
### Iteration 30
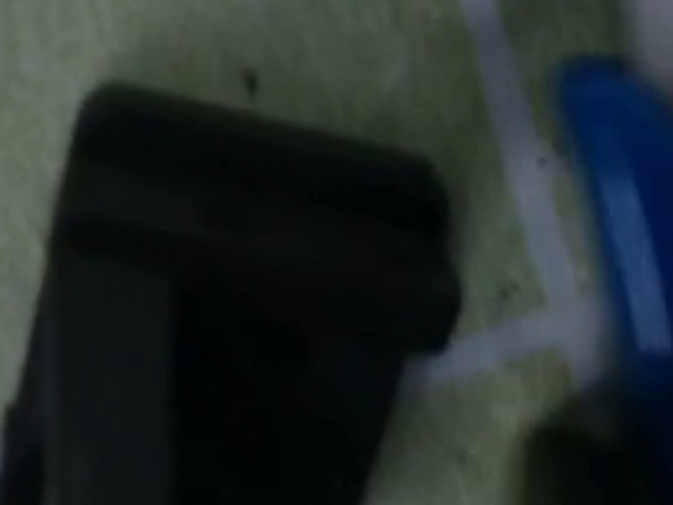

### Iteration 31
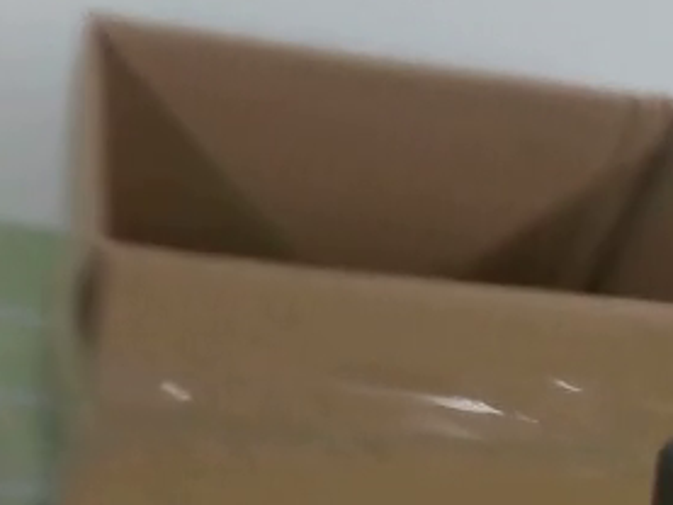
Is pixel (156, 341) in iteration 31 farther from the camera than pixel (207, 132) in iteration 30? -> Yes
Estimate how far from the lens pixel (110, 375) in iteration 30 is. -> 3.6 inches
